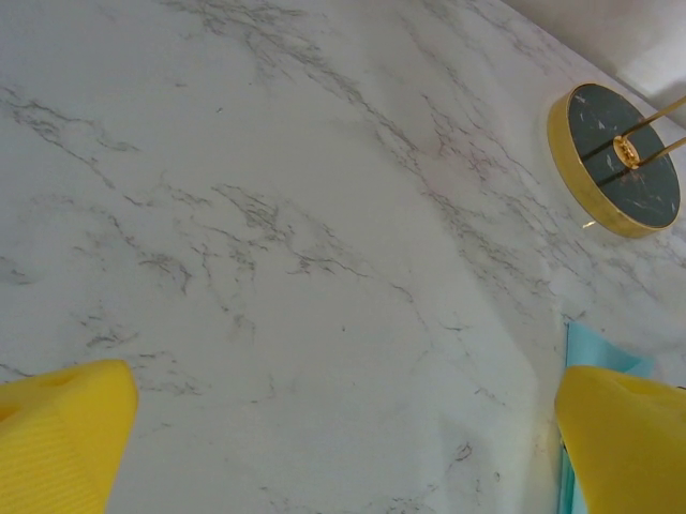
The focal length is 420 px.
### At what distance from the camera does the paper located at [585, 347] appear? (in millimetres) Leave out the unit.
305

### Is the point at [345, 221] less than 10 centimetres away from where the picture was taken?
no

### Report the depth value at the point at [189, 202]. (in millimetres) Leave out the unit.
219

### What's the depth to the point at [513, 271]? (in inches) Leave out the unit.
11.9

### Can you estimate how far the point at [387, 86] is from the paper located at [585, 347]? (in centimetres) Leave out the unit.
24.1

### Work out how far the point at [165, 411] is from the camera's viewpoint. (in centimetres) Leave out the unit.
18.3

